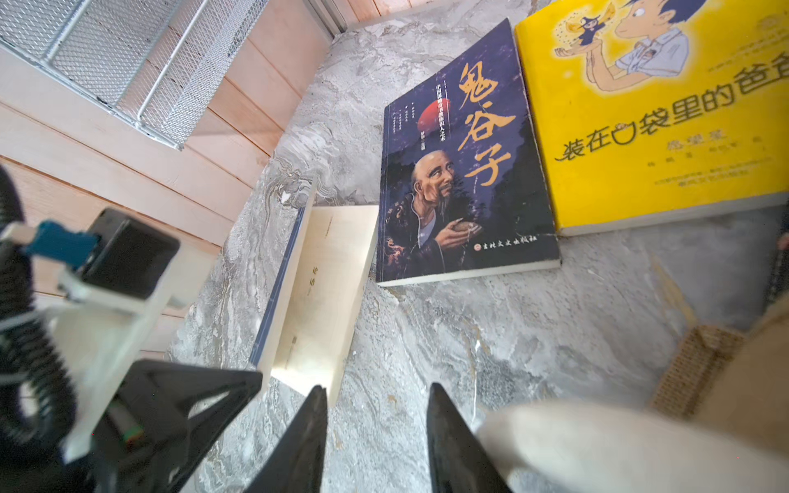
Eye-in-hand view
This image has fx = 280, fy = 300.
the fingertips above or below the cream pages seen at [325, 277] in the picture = Below.
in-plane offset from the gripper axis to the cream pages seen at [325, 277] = Left 6.1 centimeters, down 7.8 centimeters.
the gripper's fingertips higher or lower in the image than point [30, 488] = Higher.
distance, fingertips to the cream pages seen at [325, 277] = 21.5 centimeters.
